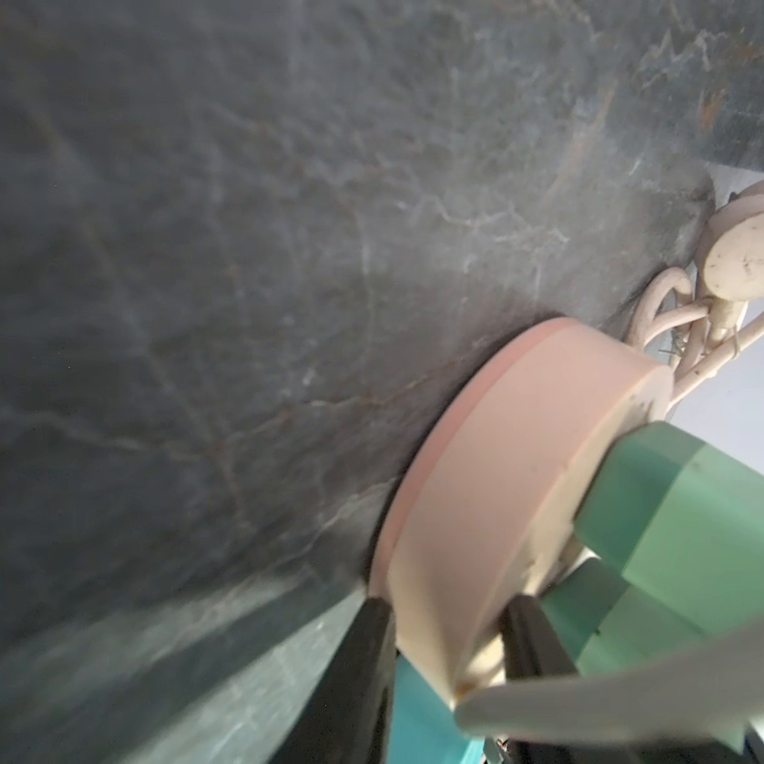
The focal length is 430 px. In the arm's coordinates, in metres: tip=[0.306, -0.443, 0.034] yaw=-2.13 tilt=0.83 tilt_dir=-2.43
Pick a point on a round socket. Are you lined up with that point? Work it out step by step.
Round socket: pixel (491, 489)
Spot straight below the gripper: (440, 619)
Gap right in the image ≈ 0.014 m
Gap up in the image ≈ 0.031 m
Image right, in the arm's axes = (cos(yaw), sin(yaw)) = (cos(-2.13), sin(-2.13)) = (-0.531, -0.848)
Image up, in the arm's axes = (-sin(yaw), cos(yaw)) = (0.848, -0.531)
Move = gap right × image right + gap up × image up = 0.014 × (-0.531, -0.848) + 0.031 × (0.848, -0.531) = (0.019, -0.028) m
New position = tip + move = (0.306, -0.443) + (0.019, -0.028) = (0.325, -0.471) m
Distance to move = √(0.019² + (-0.028)²) = 0.034 m
Lined up (within 0.02 m)? 0.034 ≥ 0.02, so no
